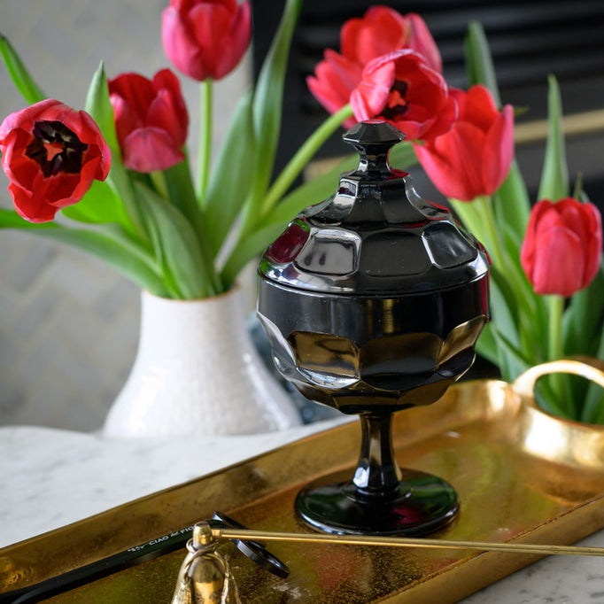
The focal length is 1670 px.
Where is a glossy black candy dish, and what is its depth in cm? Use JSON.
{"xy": [375, 329], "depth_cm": 99.0}
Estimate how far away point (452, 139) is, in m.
1.148
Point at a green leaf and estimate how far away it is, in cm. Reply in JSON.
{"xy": [116, 158], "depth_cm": 115.1}
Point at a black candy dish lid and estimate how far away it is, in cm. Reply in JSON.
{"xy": [375, 234], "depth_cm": 99.9}
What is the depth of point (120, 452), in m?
1.218
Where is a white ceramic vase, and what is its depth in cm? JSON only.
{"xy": [197, 375], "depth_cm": 124.6}
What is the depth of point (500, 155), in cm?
117.2
